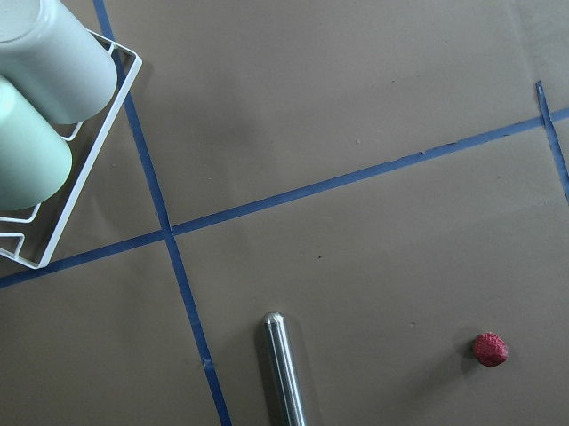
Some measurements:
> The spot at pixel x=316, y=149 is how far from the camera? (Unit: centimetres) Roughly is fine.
41 cm
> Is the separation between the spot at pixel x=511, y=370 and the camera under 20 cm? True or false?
false
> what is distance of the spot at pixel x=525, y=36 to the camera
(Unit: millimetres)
421 mm
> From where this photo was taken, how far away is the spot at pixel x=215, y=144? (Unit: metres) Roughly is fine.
0.41 m
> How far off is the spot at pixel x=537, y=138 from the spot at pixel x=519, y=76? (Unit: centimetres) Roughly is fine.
7 cm
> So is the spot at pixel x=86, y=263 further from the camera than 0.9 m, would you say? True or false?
false
